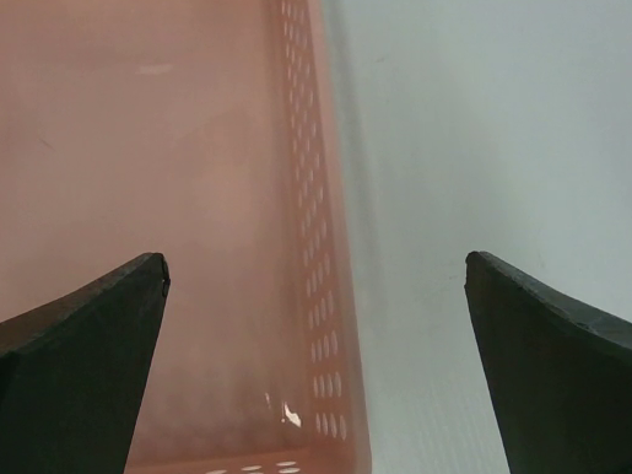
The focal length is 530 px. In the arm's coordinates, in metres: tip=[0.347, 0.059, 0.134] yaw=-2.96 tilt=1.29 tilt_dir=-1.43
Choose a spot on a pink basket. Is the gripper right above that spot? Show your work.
Pink basket: at (322, 151)
Spot straight below the gripper: (285, 331)
Offset right in the picture ≈ 0.009 m
Offset up in the picture ≈ 0.059 m
Picture right, in the arm's axes = (cos(yaw), sin(yaw)) = (cos(-2.96), sin(-2.96)) = (-0.984, -0.181)
Picture up, in the arm's axes = (-sin(yaw), cos(yaw)) = (0.181, -0.984)
Move = offset right × picture right + offset up × picture up = 0.009 × (-0.984, -0.181) + 0.059 × (0.181, -0.984) = (0.002, -0.060) m
New position = tip + move = (0.347, 0.059) + (0.002, -0.060) = (0.349, -0.001) m
Length of the move = √(0.002² + (-0.060)²) = 0.060 m
Lined up (within 0.02 m)? 0.060 ≥ 0.02, so no
